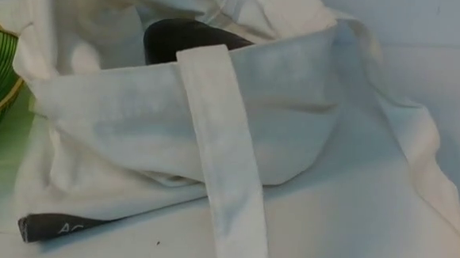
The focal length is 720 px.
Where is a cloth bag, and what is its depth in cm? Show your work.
Location: (165, 134)
Edges: (16, 50), (439, 168)
Span in the image = √((439 - 16)² + (168 - 50)²) = 439 px
Physical span ≈ 24.6 cm
Depth = focal length · physical span / span in the image = 720 · 24.6 / 439 = 40.3 cm
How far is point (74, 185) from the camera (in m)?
0.381
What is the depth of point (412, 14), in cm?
55.1
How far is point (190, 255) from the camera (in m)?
0.352
